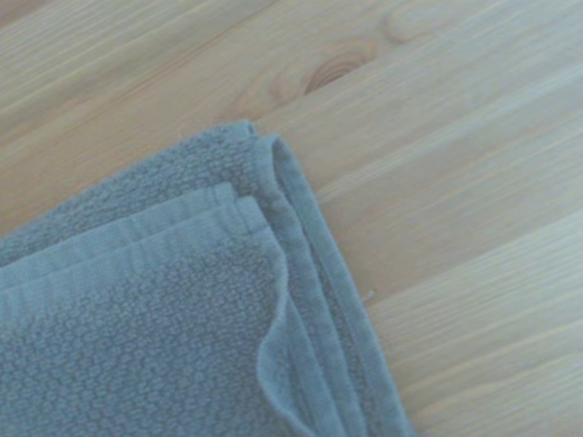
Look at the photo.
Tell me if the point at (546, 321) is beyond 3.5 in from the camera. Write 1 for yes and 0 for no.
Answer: 1
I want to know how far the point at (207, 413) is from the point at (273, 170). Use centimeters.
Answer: About 10.1 cm.
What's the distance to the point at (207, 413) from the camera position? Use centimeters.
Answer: 22.3 cm.
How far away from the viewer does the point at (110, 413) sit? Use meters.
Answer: Looks like 0.228 m.
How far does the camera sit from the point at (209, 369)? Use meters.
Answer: It's roughly 0.224 m from the lens.
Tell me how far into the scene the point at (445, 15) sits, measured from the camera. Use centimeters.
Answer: 23.9 cm, roughly.
